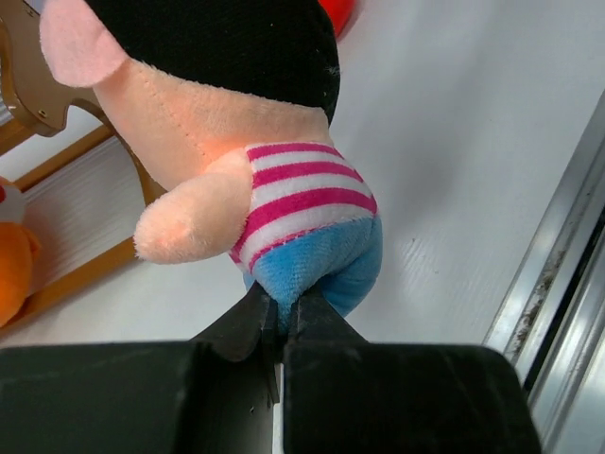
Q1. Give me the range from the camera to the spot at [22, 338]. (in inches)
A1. 15.8 in or so.

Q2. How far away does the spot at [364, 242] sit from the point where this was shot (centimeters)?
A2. I'd say 13.5 cm.

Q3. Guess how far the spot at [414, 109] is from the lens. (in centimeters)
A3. I'd say 34.4 cm.

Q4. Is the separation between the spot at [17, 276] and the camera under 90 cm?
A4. Yes.

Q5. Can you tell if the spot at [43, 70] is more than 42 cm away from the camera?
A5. No.

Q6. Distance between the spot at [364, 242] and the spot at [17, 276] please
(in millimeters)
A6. I get 386 mm.

